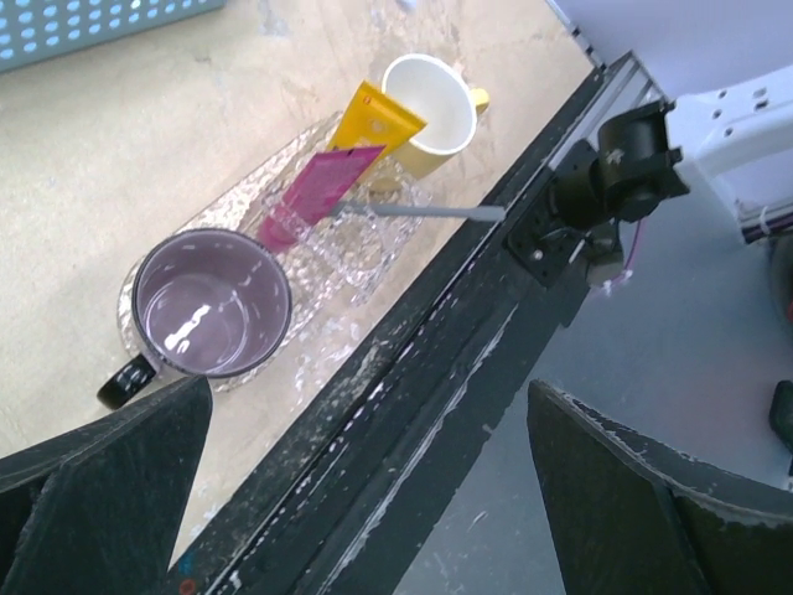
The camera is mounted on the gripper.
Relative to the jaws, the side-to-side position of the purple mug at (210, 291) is 0.125 m to the left.
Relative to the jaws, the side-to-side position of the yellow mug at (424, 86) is 0.032 m to the right.
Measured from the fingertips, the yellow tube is 0.226 m away.
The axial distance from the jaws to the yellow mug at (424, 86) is 0.331 m.
